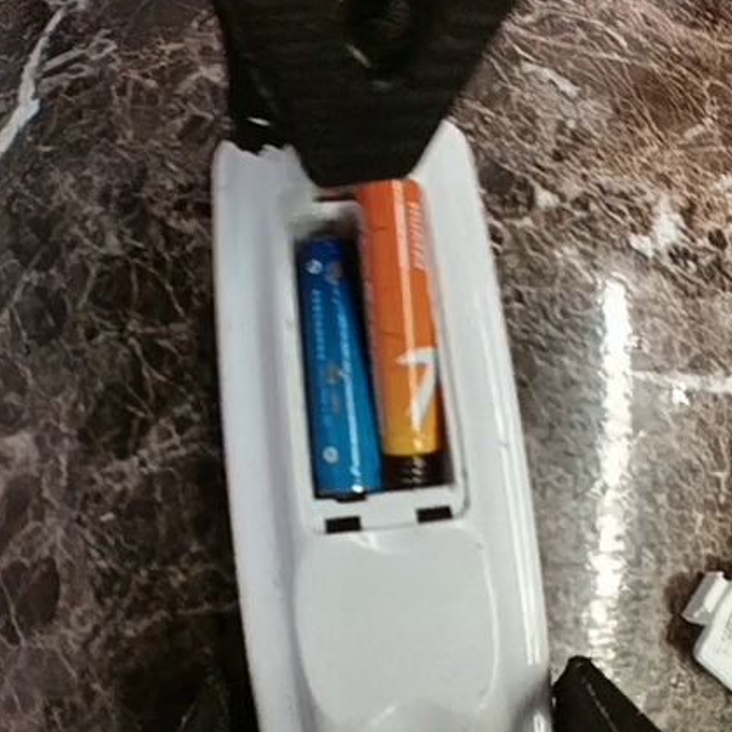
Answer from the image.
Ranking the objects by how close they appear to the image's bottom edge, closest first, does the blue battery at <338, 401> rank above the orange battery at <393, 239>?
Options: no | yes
yes
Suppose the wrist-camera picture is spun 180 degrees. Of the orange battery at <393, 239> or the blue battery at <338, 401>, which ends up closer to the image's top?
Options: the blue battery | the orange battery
the blue battery
